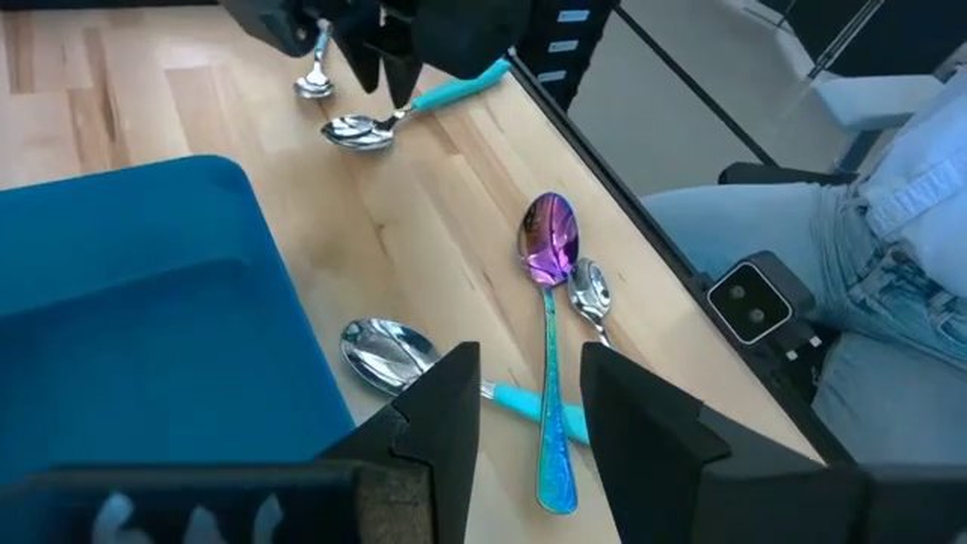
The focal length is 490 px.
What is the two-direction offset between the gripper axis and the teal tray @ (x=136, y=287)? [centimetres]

To center the teal tray @ (x=136, y=287) on the tool axis, the gripper moves 19.5 centimetres left and 3.7 centimetres down.

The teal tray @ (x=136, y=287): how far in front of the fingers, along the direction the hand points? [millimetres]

To be level with the teal tray @ (x=136, y=287), the gripper must still advance 141 millimetres.

